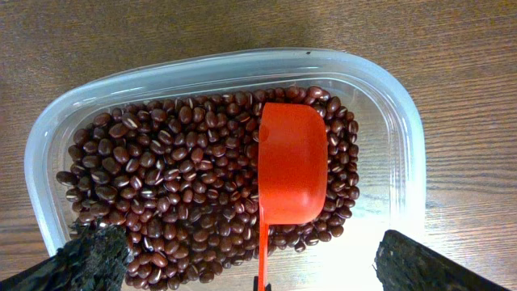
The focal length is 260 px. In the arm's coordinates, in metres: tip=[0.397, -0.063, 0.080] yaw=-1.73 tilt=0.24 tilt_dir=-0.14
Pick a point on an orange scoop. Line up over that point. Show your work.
Orange scoop: at (292, 133)
Going straight down, the gripper lands at: (256, 215)
Gap right in the picture ≈ 0.013 m
Gap up in the picture ≈ 0.037 m
Picture right, in the arm's axes = (cos(yaw), sin(yaw)) = (cos(-1.73), sin(-1.73)) = (-0.159, -0.987)
Picture up, in the arm's axes = (-sin(yaw), cos(yaw)) = (0.987, -0.159)
Move = gap right × picture right + gap up × picture up = 0.013 × (-0.159, -0.987) + 0.037 × (0.987, -0.159) = (0.034, -0.019) m
Target = tip + move = (0.397, -0.063) + (0.034, -0.019) = (0.431, -0.082) m
Distance to move = √(0.034² + (-0.019)²) = 0.039 m
Lined up before the move (within 0.02 m)? 0.039 ≥ 0.02, so no
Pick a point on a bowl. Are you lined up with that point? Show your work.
Bowl: at (333, 267)
Going straight down, the gripper lands at: (256, 215)
Gap right in the picture ≈ 0.058 m
Gap up in the picture ≈ -0.075 m
Picture right, in the arm's axes = (cos(yaw), sin(yaw)) = (cos(-1.73), sin(-1.73)) = (-0.159, -0.987)
Picture up, in the arm's axes = (-sin(yaw), cos(yaw)) = (0.987, -0.159)
Move = gap right × picture right + gap up × picture up = 0.058 × (-0.159, -0.987) + (-0.075) × (0.987, -0.159) = (-0.083, -0.045) m
Target = tip + move = (0.397, -0.063) + (-0.083, -0.045) = (0.314, -0.108) m
Distance to move = √((-0.083)² + (-0.045)²) = 0.094 m
Lined up (within 0.02 m)? 0.094 ≥ 0.02, so no
